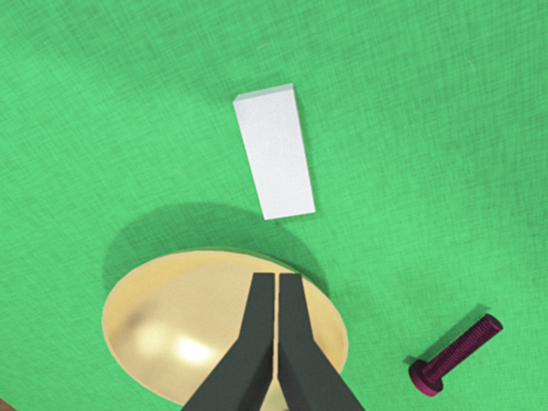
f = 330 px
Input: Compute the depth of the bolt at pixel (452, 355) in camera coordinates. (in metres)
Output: Estimated at 0.283 metres.
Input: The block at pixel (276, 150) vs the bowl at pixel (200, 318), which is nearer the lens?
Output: The block sits closer.
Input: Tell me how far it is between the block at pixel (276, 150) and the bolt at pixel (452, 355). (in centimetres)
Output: Around 23.7 centimetres.
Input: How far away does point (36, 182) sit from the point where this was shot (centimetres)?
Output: That's 24.3 centimetres.
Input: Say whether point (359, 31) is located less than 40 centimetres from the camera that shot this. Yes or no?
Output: yes
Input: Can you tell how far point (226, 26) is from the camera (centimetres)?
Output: 18.5 centimetres.
